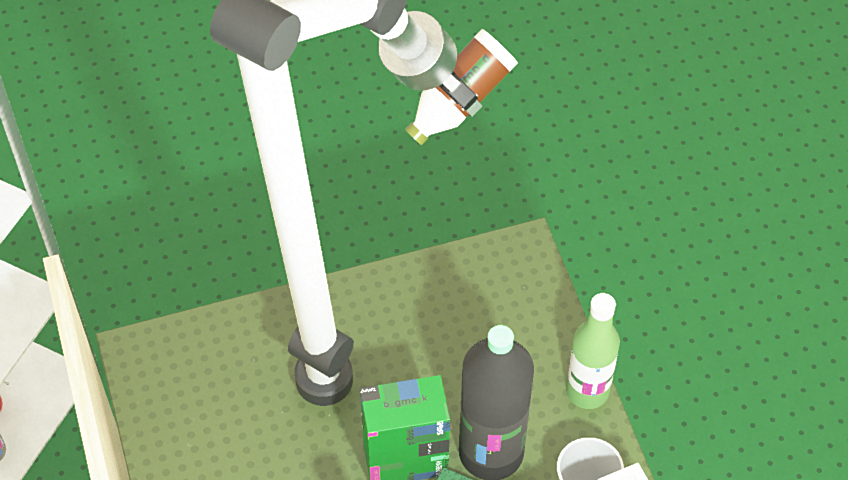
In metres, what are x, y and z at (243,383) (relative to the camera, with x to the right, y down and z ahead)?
(-0.248, 0.197, 2.291)

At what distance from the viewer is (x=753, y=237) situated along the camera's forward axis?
3.25 meters

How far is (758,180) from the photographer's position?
130.90 inches

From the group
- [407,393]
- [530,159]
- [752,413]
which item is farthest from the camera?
[530,159]

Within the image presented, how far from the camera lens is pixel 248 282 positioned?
3.19 metres

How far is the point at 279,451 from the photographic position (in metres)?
2.24

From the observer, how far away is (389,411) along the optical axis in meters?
2.08

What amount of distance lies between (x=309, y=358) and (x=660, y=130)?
4.632 ft

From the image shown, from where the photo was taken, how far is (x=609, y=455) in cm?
213.6

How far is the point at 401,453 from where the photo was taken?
2.13 meters

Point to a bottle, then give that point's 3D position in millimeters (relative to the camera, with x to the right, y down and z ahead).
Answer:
(495,405), at (87, 202, 2030)

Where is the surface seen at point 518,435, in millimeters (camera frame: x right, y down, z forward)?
(121, 249, 2125)

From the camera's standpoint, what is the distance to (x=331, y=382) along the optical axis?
2253 millimetres

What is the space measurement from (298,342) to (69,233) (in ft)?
3.93

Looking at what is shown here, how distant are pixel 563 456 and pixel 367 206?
1247mm

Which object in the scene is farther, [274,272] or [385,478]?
[274,272]

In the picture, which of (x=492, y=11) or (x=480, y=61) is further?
(x=492, y=11)

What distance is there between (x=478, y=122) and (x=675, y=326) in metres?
0.60
